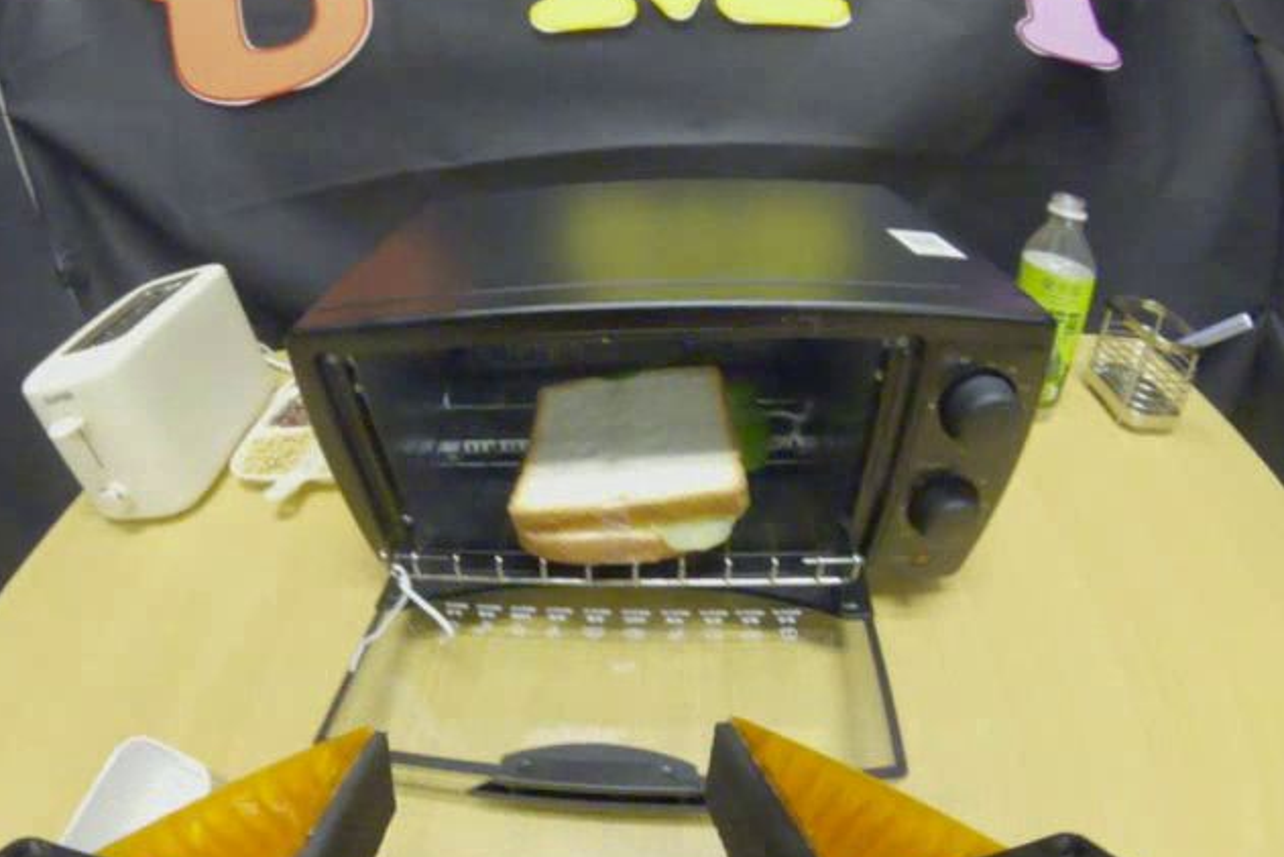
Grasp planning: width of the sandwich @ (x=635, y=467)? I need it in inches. 4.0 in
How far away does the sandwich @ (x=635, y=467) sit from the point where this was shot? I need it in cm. 28.3 cm
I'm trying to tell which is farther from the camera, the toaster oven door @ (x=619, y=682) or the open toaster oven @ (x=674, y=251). the toaster oven door
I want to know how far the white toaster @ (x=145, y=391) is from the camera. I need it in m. 0.408 m
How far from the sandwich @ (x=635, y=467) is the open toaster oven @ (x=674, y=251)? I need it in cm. 11.2 cm
